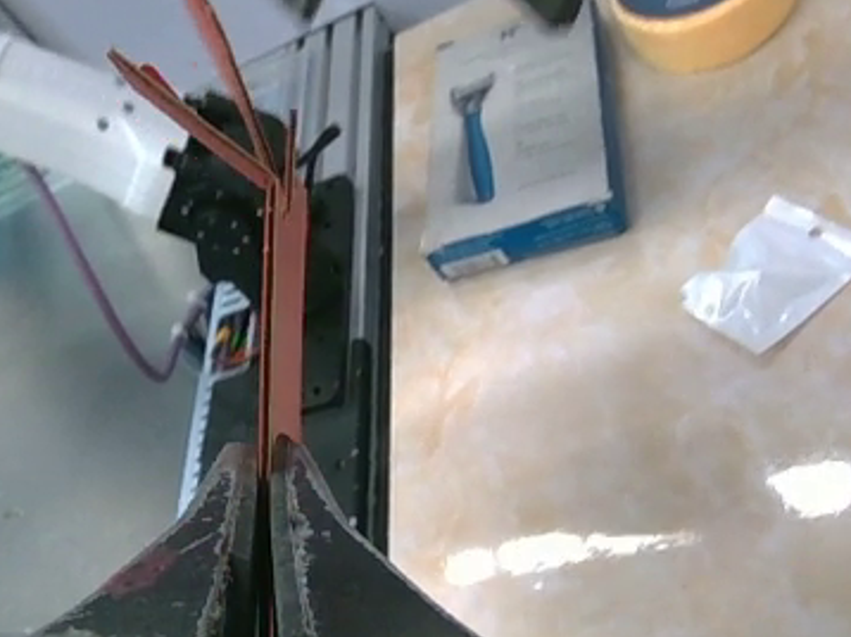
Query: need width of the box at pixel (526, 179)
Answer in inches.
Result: 4.5
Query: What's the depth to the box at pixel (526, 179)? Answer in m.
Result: 0.538
